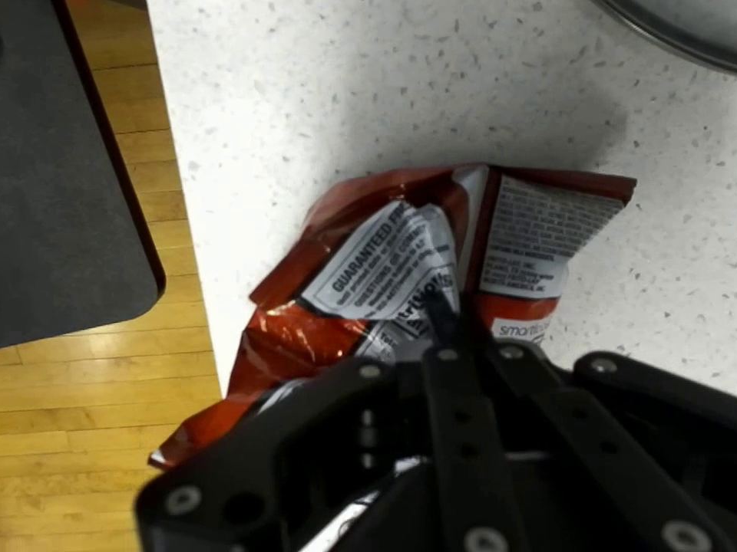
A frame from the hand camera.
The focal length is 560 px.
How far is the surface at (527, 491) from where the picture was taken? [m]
0.089 m

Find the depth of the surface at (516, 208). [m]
0.165 m

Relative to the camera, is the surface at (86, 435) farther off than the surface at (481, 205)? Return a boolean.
true

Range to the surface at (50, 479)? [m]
1.330 m

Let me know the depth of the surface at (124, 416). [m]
1.268 m

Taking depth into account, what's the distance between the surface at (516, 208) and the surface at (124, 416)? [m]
1.303 m

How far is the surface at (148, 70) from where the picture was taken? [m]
0.997 m

